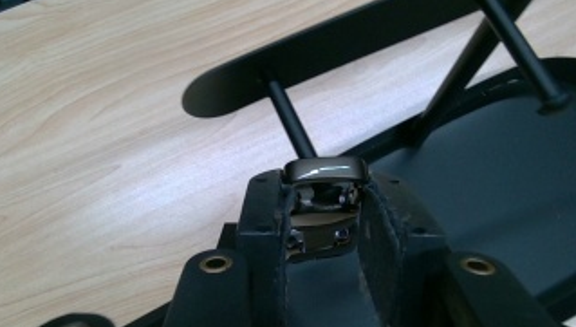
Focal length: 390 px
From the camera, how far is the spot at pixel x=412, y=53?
It's 12.4 inches away.
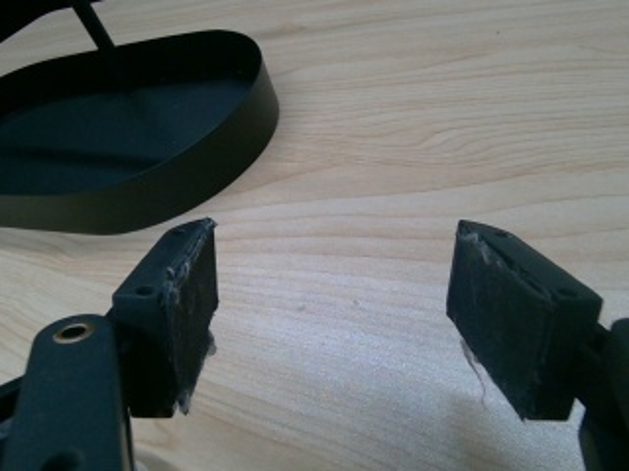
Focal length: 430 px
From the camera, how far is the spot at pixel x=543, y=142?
It's 7.1 inches away.
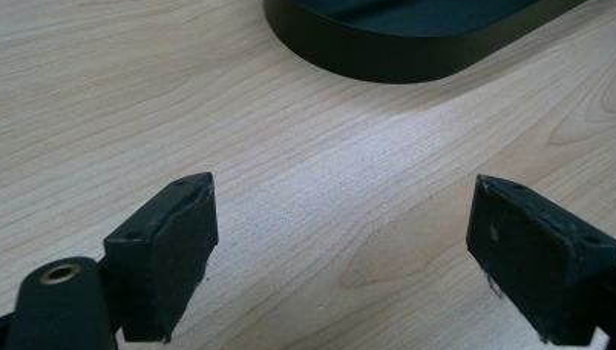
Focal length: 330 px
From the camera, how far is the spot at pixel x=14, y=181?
It's 5.6 inches away.
